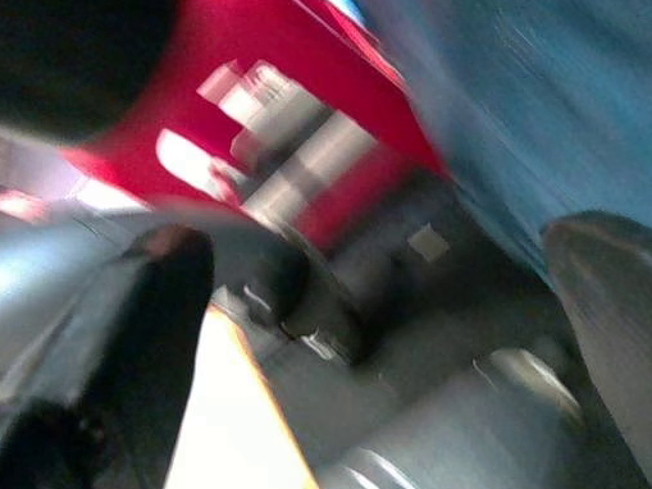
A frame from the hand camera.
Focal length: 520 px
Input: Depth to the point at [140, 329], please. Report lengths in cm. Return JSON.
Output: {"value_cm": 6.8}
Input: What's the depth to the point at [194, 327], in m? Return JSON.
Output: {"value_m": 0.085}
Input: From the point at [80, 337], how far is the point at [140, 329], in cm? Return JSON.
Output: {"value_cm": 0.7}
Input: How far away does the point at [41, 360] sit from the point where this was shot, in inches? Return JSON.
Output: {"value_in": 2.5}
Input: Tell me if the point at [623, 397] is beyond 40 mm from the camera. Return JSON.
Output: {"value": true}
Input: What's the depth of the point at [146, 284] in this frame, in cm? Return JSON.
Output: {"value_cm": 7.2}
